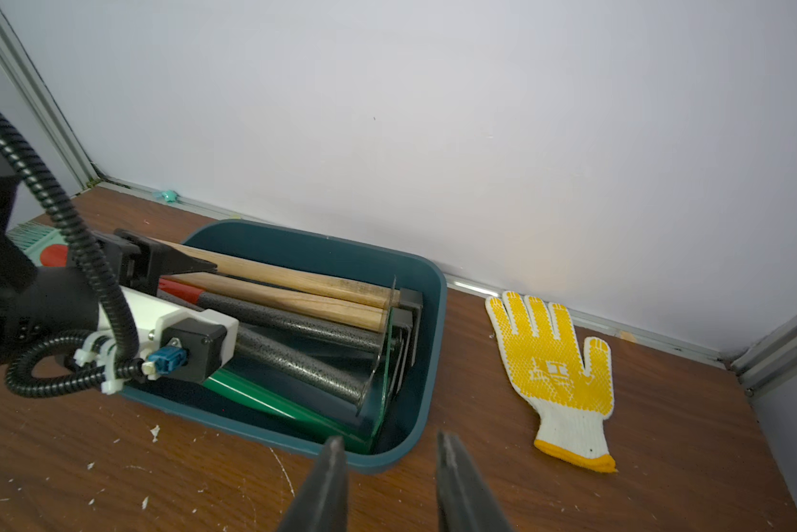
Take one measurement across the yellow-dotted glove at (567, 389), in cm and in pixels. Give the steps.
True size ≈ 20.5 cm
Edges: (537, 297), (593, 470)
Size in the image = sqrt((593 - 537)^2 + (470 - 297)^2) = 182 px
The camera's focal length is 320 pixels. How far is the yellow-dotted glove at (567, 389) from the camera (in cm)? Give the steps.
Distance = focal length * true size / size in the image = 320 * 20.5 / 182 = 36.0 cm
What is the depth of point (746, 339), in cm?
39.4
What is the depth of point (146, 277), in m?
0.255
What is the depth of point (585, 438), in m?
0.324
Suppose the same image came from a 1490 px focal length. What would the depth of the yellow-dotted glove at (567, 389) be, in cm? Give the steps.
Distance = focal length * true size / size in the image = 1490 * 20.5 / 182 = 167.8 cm
